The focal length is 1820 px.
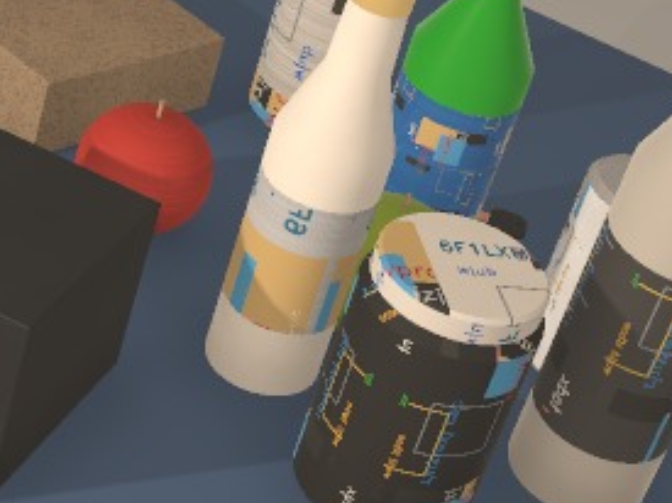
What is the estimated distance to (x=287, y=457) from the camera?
35.15 inches

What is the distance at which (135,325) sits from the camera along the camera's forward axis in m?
0.94

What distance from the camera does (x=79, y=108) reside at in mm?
1046

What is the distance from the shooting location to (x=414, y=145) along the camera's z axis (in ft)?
3.25

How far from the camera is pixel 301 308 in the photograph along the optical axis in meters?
0.90

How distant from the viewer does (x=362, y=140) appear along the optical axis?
2.787 ft
